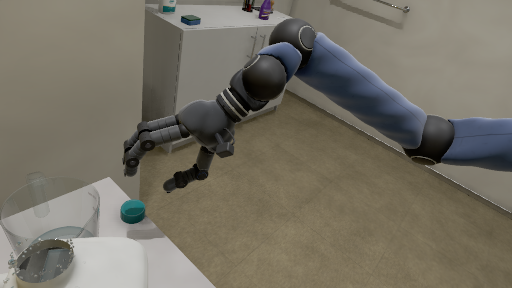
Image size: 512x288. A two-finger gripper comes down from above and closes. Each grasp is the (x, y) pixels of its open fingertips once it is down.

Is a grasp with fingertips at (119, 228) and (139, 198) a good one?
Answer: Yes

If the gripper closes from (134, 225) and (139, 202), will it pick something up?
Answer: Yes

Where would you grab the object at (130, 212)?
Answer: [[113, 214], [150, 212]]

